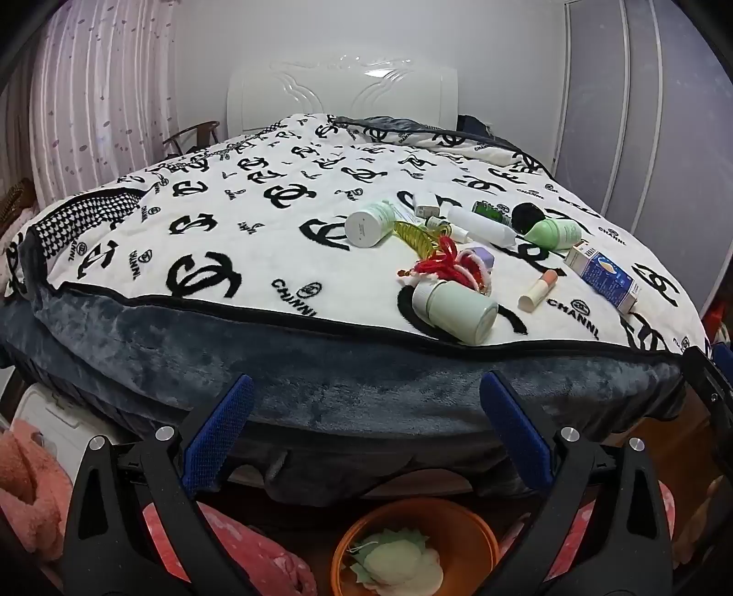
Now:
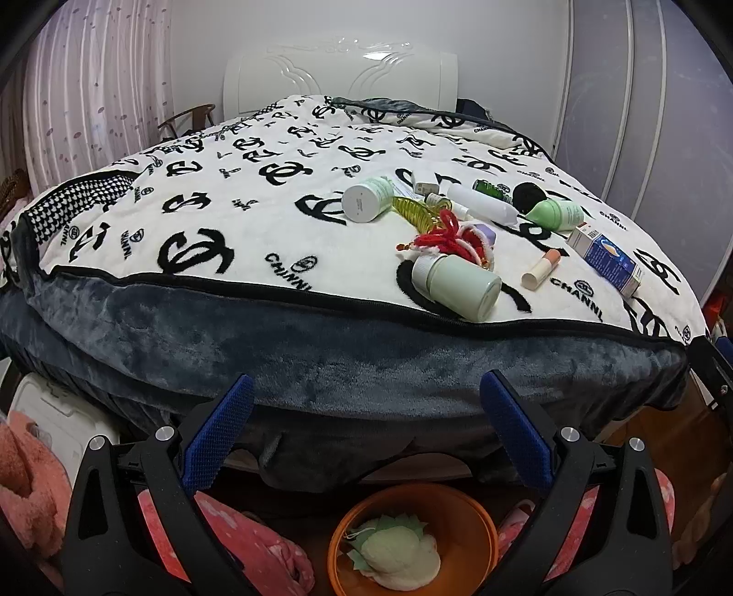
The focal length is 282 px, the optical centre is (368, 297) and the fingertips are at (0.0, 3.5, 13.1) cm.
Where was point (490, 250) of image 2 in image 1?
[488, 275]
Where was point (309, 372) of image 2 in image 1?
[314, 394]
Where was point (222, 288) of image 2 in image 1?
[230, 312]
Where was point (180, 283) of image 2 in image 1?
[189, 306]
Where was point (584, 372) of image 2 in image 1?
[579, 389]
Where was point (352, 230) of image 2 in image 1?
[355, 255]
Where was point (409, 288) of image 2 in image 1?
[409, 313]
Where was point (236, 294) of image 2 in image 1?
[243, 318]
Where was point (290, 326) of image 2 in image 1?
[295, 349]
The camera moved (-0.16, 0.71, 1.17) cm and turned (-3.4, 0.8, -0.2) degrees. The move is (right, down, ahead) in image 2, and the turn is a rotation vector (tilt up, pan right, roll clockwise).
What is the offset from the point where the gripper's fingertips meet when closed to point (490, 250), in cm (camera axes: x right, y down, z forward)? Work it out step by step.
In image 1: (488, 275)
Lens distortion: small
Without the rotation = (488, 275) rotated by (3.4, -0.8, 0.2) degrees = (484, 259)
Shift in y = 259 − 250 = 9 px, too small to triangulate
Depth ≈ 22.7 cm
Right of the camera ≈ 10.6 cm
Down from the camera ≈ -4.1 cm
From the fingertips = (right, down, depth) − fingertips = (10.6, -4.1, 22.7) − (0.0, 3.5, 13.1) = (10.6, -7.6, 9.6) cm
If I closed now, would that point be between the fingertips? no
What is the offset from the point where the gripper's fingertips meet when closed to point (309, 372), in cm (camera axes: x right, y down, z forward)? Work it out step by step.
In image 1: (314, 394)
Lens distortion: small
Without the rotation = (314, 394) rotated by (3.4, -0.8, 0.2) degrees = (311, 376)
Shift in y = 376 − 372 = 4 px, too small to triangulate
Depth ≈ 19.1 cm
Right of the camera ≈ -4.1 cm
Down from the camera ≈ 5.3 cm
From the fingertips = (right, down, depth) − fingertips = (-4.1, 5.3, 19.1) − (0.0, 3.5, 13.1) = (-4.1, 1.8, 6.0) cm
If I closed now, would that point be between the fingertips? no
